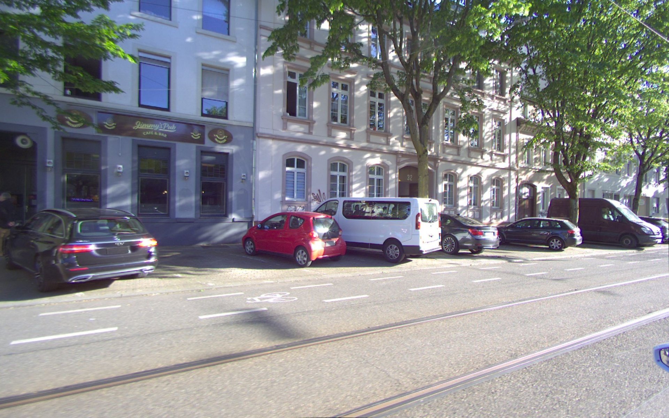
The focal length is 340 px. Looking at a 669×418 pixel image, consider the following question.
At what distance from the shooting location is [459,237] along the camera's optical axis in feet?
40.6

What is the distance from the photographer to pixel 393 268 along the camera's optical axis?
914 centimetres

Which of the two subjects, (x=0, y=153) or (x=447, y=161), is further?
(x=447, y=161)

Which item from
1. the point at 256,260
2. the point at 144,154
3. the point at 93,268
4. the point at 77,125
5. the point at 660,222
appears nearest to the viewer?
the point at 93,268

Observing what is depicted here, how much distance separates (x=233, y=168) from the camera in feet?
45.6

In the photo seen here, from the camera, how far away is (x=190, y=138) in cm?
1302

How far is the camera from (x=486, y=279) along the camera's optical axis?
24.6ft

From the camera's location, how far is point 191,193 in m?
13.1

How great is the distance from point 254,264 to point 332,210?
12.2 ft

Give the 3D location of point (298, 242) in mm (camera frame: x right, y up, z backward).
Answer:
(-1114, -854, -9764)

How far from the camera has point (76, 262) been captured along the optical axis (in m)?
5.93

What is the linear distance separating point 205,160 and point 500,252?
11.8m

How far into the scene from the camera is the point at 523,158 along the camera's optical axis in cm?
2423

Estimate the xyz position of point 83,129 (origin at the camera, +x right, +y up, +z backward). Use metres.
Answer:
(-8.39, 2.61, -11.36)

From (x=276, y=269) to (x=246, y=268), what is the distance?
741 millimetres

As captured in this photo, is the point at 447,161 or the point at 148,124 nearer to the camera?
the point at 148,124

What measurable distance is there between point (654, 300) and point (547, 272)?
2.68m

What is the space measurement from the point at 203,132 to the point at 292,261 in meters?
6.83

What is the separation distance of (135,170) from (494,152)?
66.7 feet

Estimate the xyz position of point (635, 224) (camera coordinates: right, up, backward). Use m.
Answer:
(15.59, -0.65, -17.90)

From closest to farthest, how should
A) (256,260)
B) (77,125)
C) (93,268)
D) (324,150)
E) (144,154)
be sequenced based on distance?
(93,268), (256,260), (77,125), (144,154), (324,150)

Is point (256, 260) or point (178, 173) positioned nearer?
point (256, 260)

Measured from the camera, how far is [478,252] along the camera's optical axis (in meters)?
12.9
